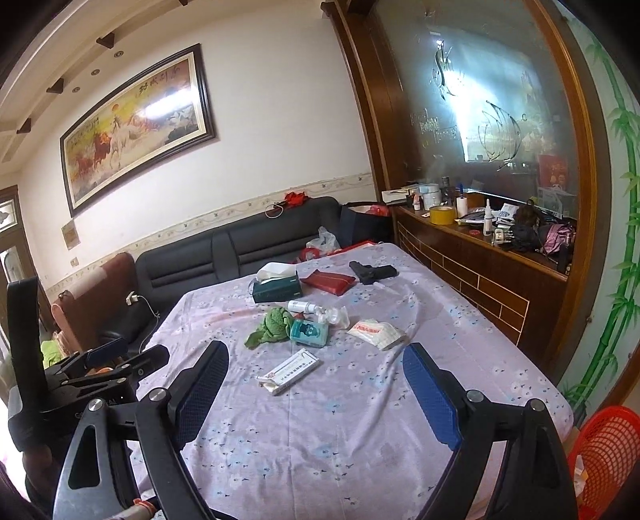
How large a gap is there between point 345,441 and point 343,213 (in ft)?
4.604

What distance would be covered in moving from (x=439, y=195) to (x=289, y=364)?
3.046 ft

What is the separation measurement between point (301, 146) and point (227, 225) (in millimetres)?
841

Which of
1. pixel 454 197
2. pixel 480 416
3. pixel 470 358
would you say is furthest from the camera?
pixel 454 197

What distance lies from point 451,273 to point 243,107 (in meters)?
1.832

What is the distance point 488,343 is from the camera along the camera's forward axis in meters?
0.370

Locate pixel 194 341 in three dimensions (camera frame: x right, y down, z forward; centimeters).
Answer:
(-33.6, 17.8, 60.6)

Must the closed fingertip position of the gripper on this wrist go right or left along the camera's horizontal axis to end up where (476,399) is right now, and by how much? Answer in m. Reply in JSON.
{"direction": "right", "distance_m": 0.060}

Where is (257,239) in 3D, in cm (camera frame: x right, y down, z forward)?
(-41.6, -26.2, 169.4)

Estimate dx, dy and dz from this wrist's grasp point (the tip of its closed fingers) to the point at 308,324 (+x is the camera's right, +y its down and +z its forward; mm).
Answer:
(-17, 65, 395)

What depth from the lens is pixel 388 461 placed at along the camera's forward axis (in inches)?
9.66

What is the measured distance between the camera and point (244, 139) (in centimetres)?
163.1

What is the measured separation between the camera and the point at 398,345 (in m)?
0.440

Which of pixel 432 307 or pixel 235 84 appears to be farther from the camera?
pixel 235 84

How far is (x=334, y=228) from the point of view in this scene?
1627mm

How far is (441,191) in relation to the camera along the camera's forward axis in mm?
925

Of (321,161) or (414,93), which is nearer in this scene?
(414,93)

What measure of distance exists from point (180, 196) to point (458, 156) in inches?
77.31

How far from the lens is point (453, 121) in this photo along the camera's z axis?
72.6 cm

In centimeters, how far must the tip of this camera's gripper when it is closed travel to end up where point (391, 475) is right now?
25.2

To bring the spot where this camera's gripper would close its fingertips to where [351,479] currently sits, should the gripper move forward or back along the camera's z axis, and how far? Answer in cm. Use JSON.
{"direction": "forward", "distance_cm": 10.3}

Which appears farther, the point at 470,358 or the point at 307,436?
the point at 470,358

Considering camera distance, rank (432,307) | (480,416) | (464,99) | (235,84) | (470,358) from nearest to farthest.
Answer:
(480,416)
(470,358)
(432,307)
(464,99)
(235,84)

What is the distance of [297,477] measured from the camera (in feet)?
0.814

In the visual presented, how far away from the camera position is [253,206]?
184.1 centimetres

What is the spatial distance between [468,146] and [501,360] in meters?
0.788

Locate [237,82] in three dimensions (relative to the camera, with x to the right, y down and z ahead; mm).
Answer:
(-625, -1542, 1422)
